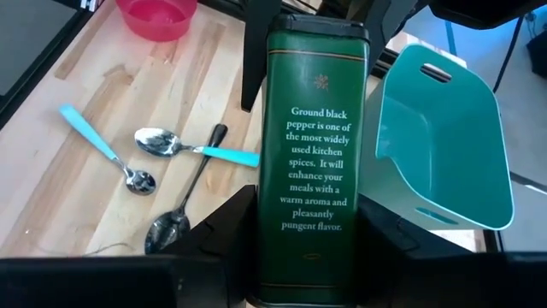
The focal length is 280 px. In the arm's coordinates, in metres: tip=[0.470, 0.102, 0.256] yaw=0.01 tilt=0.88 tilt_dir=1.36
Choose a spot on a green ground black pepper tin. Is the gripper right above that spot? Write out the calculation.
Green ground black pepper tin: at (314, 154)
Spot straight below the gripper: (299, 199)
Offset right in the picture ~ -0.009 m (as if seen from straight overhead; perspective puts the point's pixel right of the landing spot)
Offset up in the picture ~ -0.001 m
Picture right, in the arm's axes = (cos(yaw), sin(yaw)) = (cos(0.01), sin(0.01)) = (1.000, 0.010)
Picture up, in the arm's axes = (-sin(yaw), cos(yaw)) = (-0.010, 1.000)
Move = offset right * picture right + offset up * picture up = -0.009 * (1.000, 0.010) + (-0.001) * (-0.010, 1.000) = (-0.009, -0.001) m
Target = tip + move = (0.470, 0.102) + (-0.009, -0.001) = (0.461, 0.101) m
Distance to move = sqrt((-0.009)**2 + (-0.001)**2) = 0.009 m
Lined up (within 0.02 m)? 0.009 < 0.02, so yes
